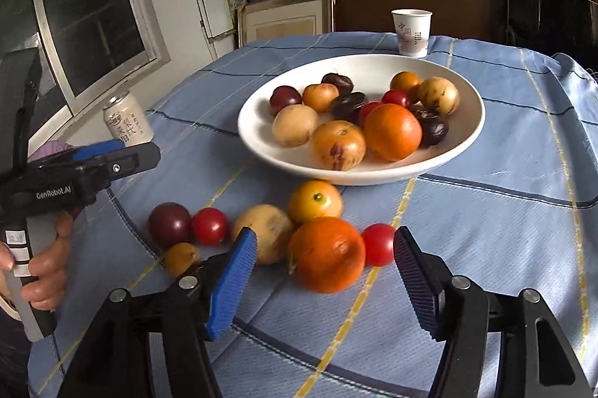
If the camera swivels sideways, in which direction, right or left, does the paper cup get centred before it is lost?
right
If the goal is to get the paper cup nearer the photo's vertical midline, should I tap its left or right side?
right
